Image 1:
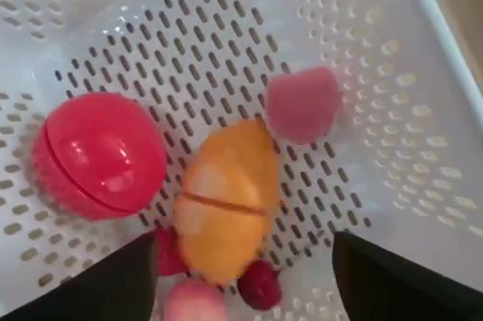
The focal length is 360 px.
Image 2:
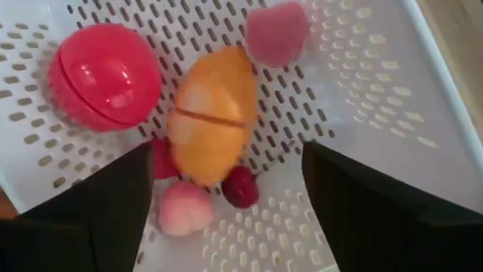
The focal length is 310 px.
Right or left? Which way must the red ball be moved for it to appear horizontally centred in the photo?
Right
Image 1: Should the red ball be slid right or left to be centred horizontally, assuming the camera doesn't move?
Right
